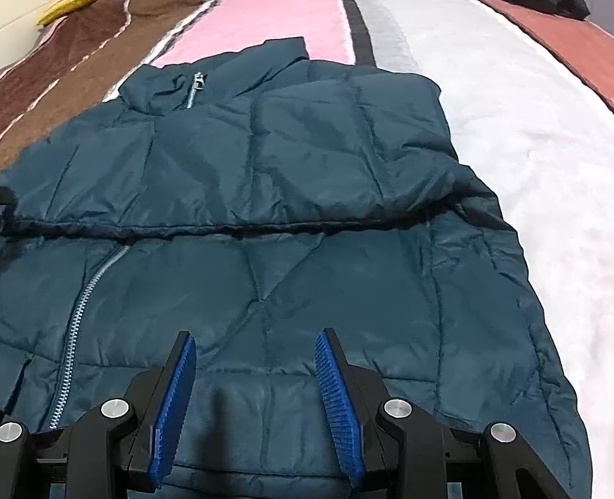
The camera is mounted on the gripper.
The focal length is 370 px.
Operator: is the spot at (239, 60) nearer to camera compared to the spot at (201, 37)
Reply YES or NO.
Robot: YES
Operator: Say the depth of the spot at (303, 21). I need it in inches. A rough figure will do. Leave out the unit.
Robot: 22
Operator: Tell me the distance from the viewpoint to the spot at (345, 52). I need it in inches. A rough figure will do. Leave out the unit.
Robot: 17
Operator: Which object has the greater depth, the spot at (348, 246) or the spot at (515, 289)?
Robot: spot at (348, 246)
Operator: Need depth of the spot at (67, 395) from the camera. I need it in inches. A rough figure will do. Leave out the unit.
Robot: 6
